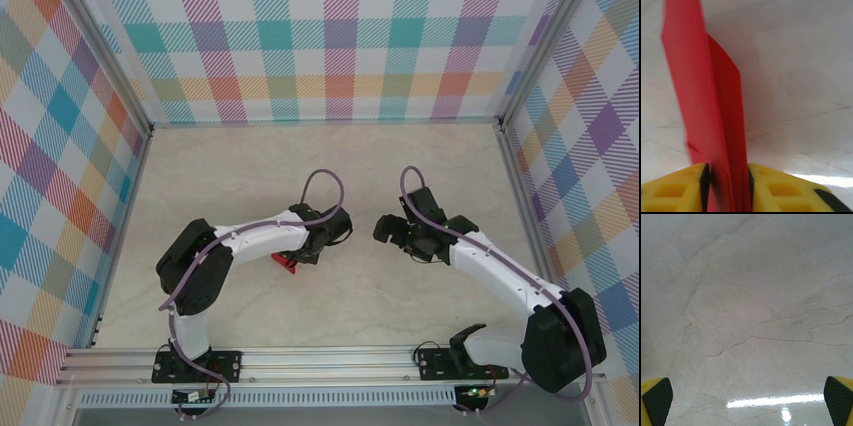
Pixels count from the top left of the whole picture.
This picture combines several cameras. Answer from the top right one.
| Image up/down needed from the gripper's centerline for the close paper plane near (714,110) | Up |
| end effector to the close paper plane near (714,110) axial | 0.04 m |
